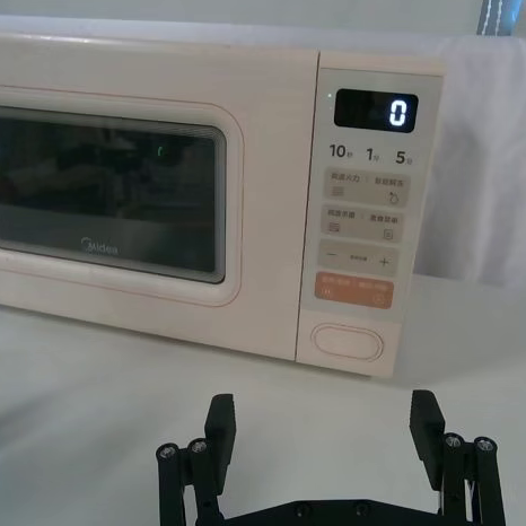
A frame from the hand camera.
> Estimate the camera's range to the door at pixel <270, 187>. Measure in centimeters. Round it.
Approximately 32cm
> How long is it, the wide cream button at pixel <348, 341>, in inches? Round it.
Approximately 2in
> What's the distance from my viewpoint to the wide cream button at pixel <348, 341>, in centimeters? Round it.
Approximately 36cm
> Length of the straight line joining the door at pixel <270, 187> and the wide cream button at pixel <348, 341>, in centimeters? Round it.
Approximately 14cm
